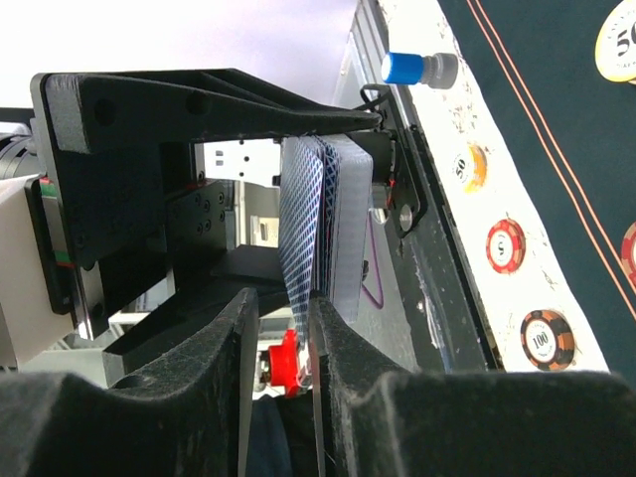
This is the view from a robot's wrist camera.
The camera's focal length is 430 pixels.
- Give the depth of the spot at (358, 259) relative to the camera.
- ~150 millimeters
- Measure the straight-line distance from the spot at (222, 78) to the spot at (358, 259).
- ~110 millimeters
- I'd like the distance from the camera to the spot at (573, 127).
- ~268 millimeters
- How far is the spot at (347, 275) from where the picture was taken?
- ~152 millimeters
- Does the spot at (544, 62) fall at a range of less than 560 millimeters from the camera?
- Yes
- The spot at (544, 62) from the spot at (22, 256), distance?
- ~316 millimeters
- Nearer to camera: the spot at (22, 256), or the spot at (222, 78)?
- The spot at (22, 256)
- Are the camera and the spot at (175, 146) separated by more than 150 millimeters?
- Yes
